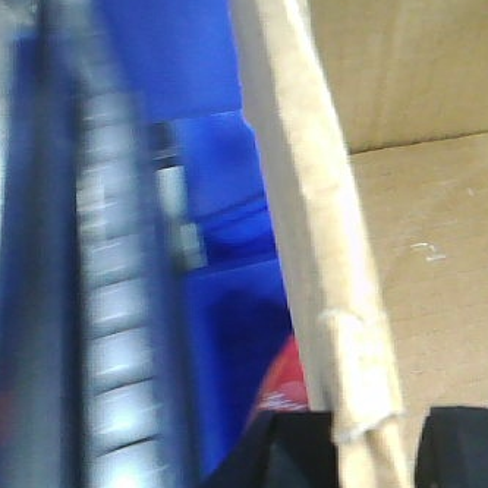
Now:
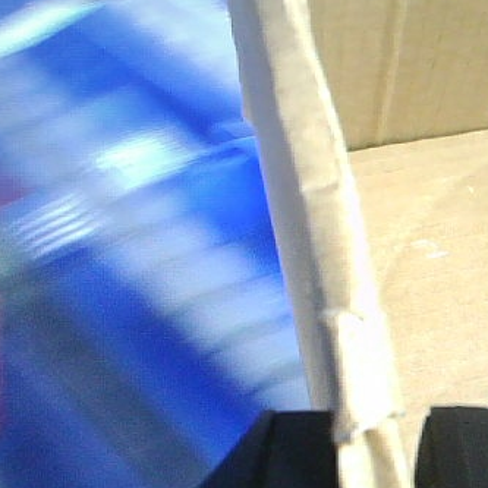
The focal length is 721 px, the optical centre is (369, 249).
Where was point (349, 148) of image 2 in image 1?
[350, 150]
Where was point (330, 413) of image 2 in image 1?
on the gripper
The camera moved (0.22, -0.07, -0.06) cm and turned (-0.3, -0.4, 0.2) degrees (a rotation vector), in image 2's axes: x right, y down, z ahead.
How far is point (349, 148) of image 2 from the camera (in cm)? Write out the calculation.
Same point in image 1: (350, 150)
Lens distortion: small
With the camera's turn undone = (350, 150) rotated by (0.3, 0.4, -0.2) degrees = (355, 146)
Parallax in x = 355 - 349 = 6 px, too small to triangulate
Estimated depth ~ 34.4 cm
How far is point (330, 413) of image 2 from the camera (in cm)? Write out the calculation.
Same point in image 1: it moves with the camera, so can't triangulate
Estimated depth ~ 9.4 cm
